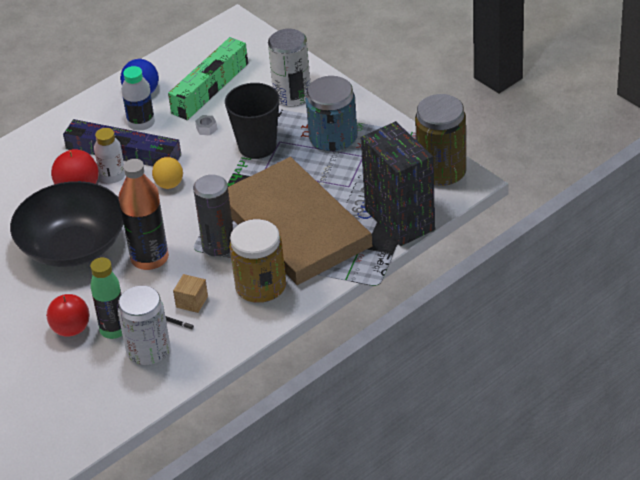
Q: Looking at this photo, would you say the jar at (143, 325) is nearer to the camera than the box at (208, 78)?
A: Yes
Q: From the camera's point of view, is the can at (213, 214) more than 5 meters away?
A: No
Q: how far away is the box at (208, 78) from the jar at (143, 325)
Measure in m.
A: 0.62 meters
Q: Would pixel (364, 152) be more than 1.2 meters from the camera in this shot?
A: Yes
